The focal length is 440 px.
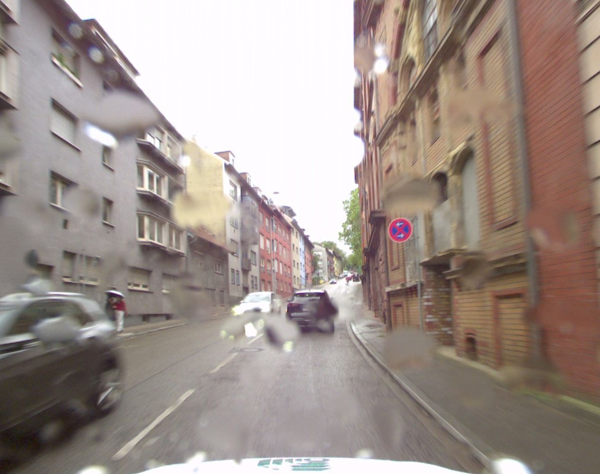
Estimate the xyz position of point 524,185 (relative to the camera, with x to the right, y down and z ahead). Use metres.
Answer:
(3.08, -0.68, 6.31)

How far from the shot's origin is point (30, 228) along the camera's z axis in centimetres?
1490

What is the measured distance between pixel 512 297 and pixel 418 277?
480 cm

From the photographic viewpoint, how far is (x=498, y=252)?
7.12 meters

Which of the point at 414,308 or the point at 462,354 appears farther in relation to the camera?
the point at 414,308

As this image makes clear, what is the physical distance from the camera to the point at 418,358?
8807mm

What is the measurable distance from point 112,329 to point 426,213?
25.1 feet

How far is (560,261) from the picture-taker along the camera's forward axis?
18.5ft

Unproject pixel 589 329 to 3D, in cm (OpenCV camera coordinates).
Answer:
(333, 107, 511)

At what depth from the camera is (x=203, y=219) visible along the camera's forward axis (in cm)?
3992

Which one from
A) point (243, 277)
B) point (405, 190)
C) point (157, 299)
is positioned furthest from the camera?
point (243, 277)

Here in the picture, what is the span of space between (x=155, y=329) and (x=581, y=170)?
1851 cm

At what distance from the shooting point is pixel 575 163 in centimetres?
541

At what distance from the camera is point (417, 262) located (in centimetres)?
1085

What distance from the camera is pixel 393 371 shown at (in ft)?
25.2

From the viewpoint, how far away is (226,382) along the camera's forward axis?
7.29 metres

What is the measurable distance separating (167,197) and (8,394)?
2368 cm

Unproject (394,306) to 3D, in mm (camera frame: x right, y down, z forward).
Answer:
(2792, 2074, 13130)

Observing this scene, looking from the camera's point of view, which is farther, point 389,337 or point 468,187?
point 389,337

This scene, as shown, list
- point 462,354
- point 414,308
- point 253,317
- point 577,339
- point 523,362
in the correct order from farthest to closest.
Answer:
1. point 253,317
2. point 414,308
3. point 462,354
4. point 523,362
5. point 577,339

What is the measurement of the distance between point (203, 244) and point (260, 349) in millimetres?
22851

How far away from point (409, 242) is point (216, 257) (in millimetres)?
26834

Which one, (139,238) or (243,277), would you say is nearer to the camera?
(139,238)
